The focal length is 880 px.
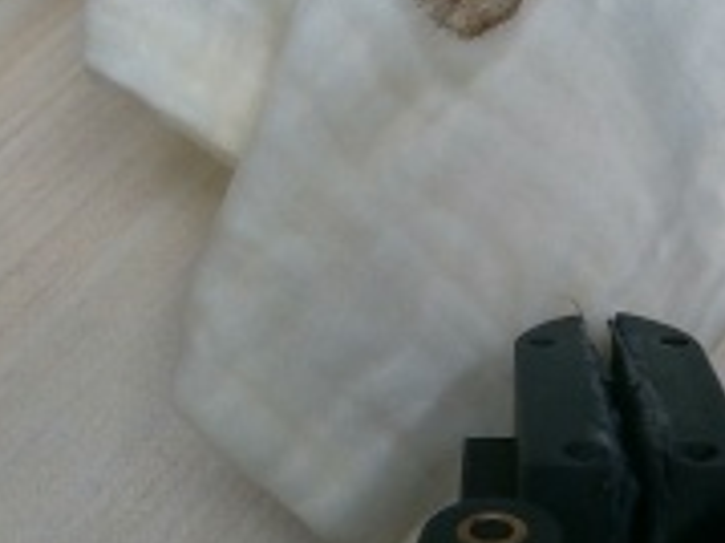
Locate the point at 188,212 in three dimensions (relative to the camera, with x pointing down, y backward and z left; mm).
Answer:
(-8, -131, 24)

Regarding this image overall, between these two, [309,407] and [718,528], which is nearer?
[718,528]

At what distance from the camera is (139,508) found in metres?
0.116

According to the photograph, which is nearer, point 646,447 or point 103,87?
point 646,447

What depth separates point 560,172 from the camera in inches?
4.90

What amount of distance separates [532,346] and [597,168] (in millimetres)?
42

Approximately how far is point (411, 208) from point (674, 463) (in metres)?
0.063

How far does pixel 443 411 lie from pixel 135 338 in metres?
0.048

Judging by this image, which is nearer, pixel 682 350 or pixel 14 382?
pixel 682 350

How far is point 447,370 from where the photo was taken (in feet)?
0.326

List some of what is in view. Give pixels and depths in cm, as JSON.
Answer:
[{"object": "cloth", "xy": [475, 156], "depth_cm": 12.6}]

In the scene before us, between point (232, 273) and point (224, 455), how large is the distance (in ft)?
0.081

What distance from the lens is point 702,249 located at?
0.119 metres

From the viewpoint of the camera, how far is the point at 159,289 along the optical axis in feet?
0.417

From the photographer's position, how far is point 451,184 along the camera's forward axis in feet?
0.412

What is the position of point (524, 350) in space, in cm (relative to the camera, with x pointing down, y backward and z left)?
(0.8, -9.2, -1.7)

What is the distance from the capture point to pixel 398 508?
3.94 inches

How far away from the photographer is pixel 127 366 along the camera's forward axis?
0.404 feet
